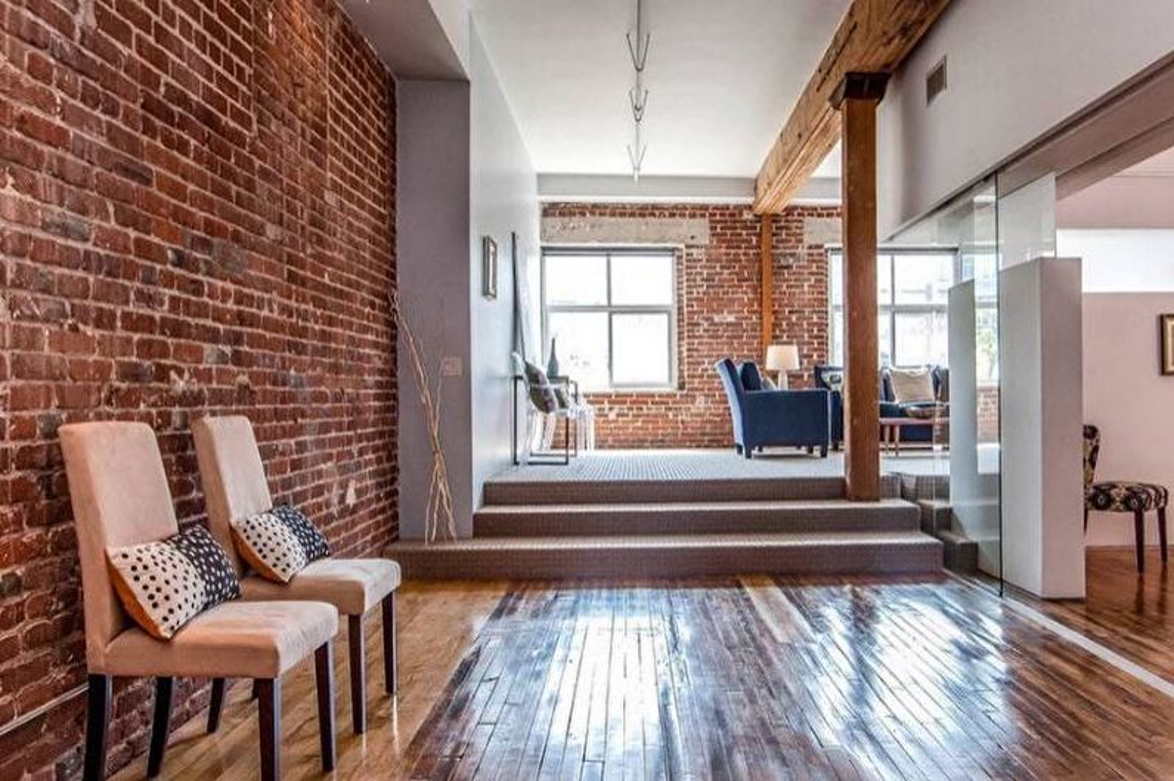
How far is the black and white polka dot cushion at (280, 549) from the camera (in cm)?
268.9
